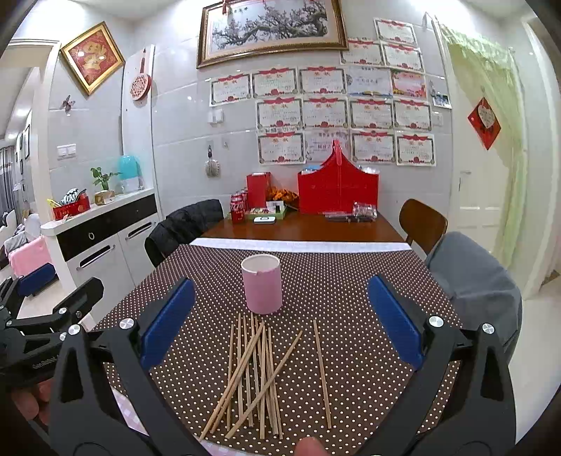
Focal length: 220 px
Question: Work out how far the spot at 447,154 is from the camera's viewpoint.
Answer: 102.6 centimetres

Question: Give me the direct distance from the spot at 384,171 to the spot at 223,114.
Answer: 102.5 centimetres

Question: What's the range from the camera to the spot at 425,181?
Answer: 110.8 centimetres

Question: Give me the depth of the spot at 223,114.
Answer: 119.7 centimetres

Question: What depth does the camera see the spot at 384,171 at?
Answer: 114.2 centimetres

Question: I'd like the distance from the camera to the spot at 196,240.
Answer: 81.5 centimetres

